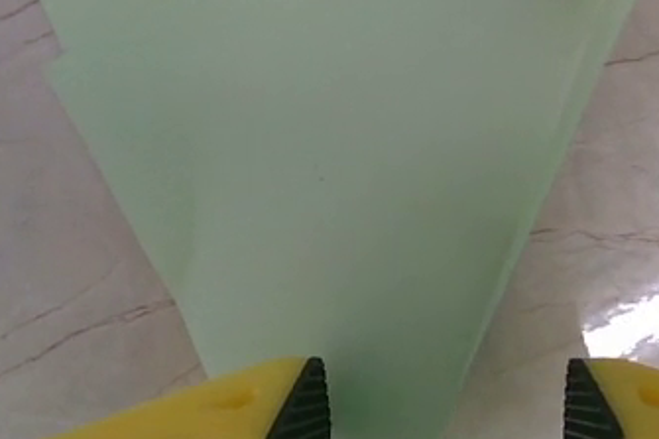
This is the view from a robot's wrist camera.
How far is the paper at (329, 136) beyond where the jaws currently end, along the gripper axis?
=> 2.5 cm.
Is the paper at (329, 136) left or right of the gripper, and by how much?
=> Left: 1.6 cm.
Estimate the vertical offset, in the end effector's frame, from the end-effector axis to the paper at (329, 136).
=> Up: 2.2 cm.
